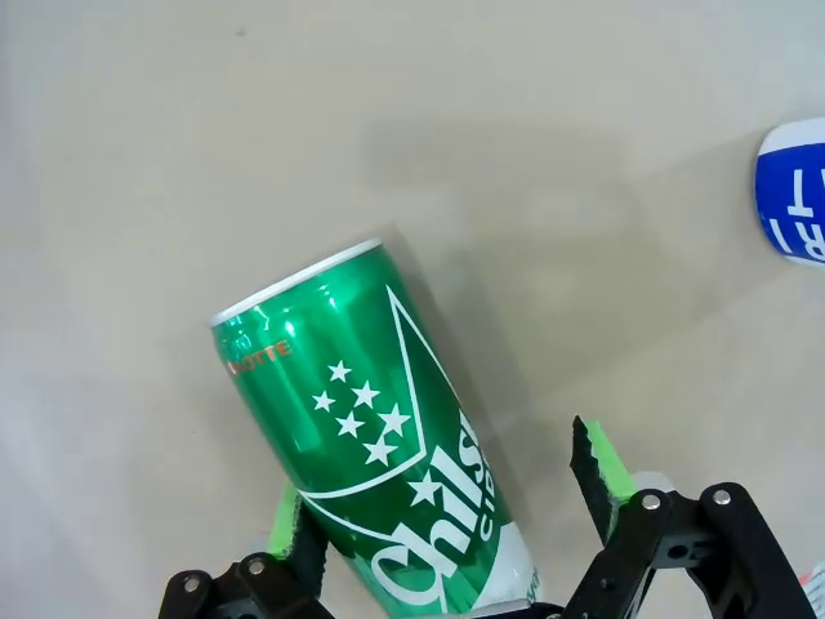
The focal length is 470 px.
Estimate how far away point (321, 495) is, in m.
0.107
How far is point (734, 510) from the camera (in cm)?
8.0
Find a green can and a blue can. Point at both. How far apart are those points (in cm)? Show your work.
Green can: pixel (375, 424), depth ≈ 10.2 cm
Blue can: pixel (794, 194), depth ≈ 10.7 cm
Gap in the image plane ≈ 14.1 cm
Depth gap = 10.7 - 10.2 = 0.5 cm
Total distance = sqrt(gap in the image plane^2 + depth gap^2) = sqrt(14.1^2 + 0.5^2) = 14.1 cm
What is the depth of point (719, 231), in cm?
13.4
